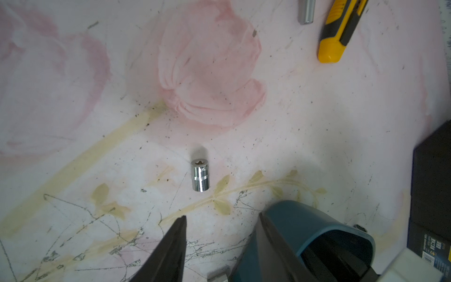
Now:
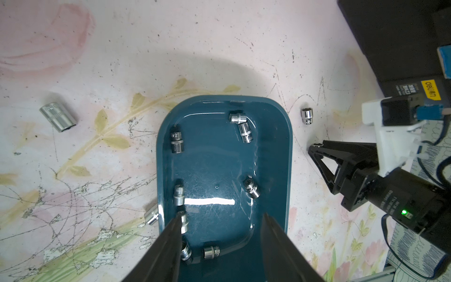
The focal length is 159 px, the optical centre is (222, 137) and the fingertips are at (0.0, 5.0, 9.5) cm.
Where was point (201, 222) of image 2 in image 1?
out of view
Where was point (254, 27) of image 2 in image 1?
[358, 147]
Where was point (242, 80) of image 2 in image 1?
[331, 186]
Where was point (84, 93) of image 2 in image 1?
[224, 156]
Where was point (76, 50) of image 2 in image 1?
[240, 118]
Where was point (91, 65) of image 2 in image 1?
[242, 135]
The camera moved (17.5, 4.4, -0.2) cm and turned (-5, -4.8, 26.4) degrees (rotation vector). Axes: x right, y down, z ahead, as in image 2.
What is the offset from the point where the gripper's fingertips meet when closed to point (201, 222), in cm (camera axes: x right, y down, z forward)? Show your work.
Match in image 1: out of view, so can't triangulate
Depth ≈ 24.7 cm
Right of the camera ≈ -3.2 cm
Down from the camera ≈ 12.5 cm
From the fingertips = (right, down, depth) - fingertips = (-3.2, 12.5, 24.7) - (0.0, 5.0, 9.5) = (-3.2, 7.5, 15.2) cm
Between the fingers? no
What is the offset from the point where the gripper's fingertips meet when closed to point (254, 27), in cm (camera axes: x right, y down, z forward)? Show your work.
Match in image 1: (358, 147)
Lens distortion: small
Without the rotation = (358, 147) rotated by (5, 4.8, -26.4) degrees = (371, 63)
Disparity in x = 371 - 254 = 117 px
Pixels from centre = 371 - 222 = 149 px
Depth = (focal length * move right - pixels from centre * move ahead) / disparity = (159 * 17.5 - 149 * (-0.2)) / 117 = (2782.5 - (-29.8)) / 117 = 2812.3 / 117 = 24.0 cm
Right of the camera ≈ 4.8 cm
Down from the camera ≈ -15.6 cm
From the fingertips = (right, down, depth) - fingertips = (4.8, -15.6, 24.0) - (0.0, 5.0, 9.5) = (4.8, -20.6, 14.5) cm
Between the fingers? no
